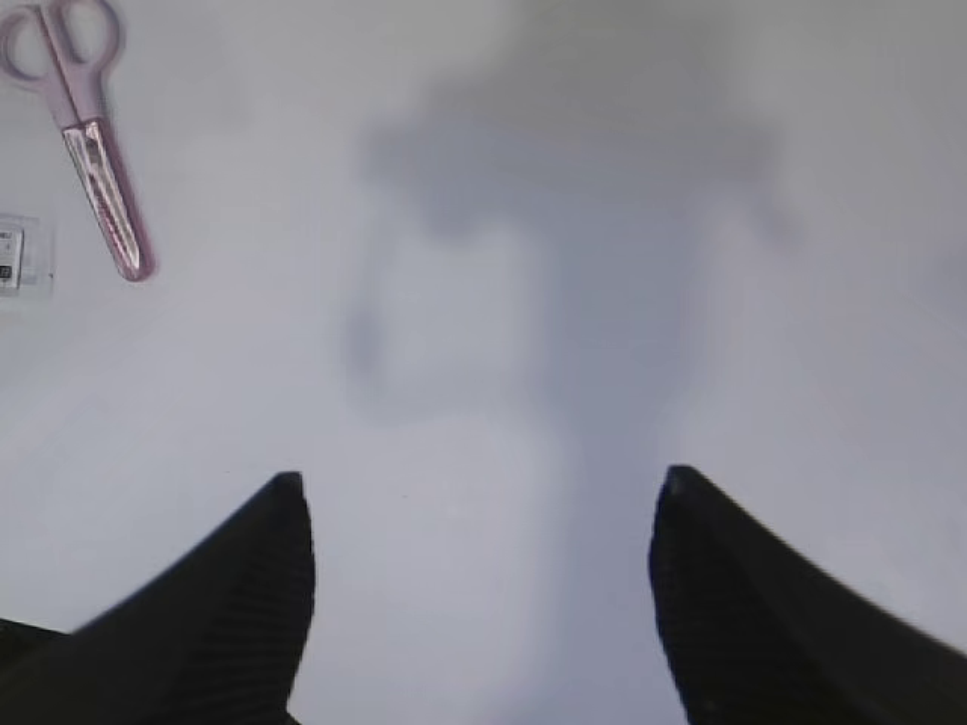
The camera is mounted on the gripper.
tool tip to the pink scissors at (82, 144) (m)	0.28
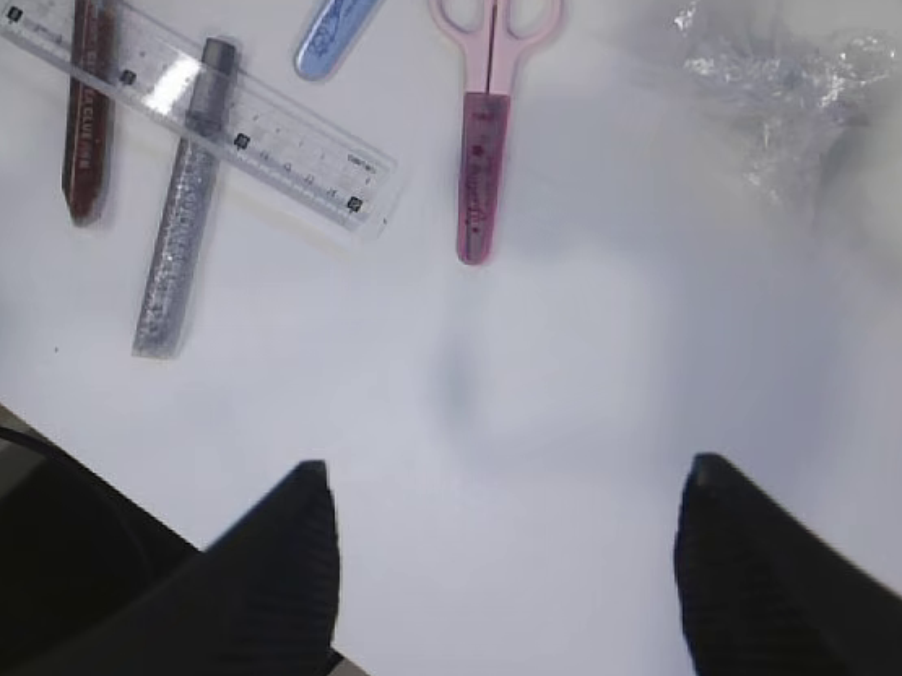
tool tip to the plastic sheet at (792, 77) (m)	0.26
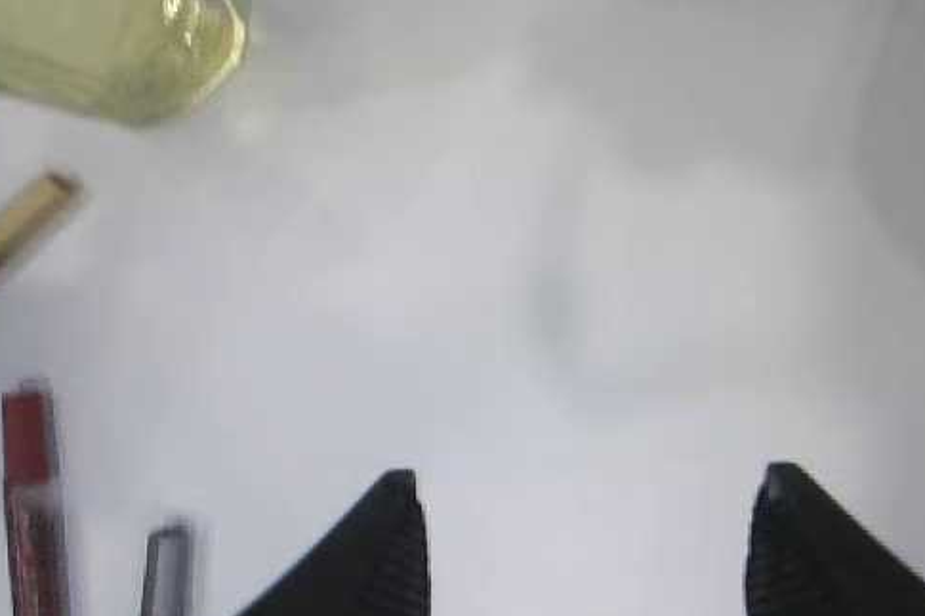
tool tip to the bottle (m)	0.20
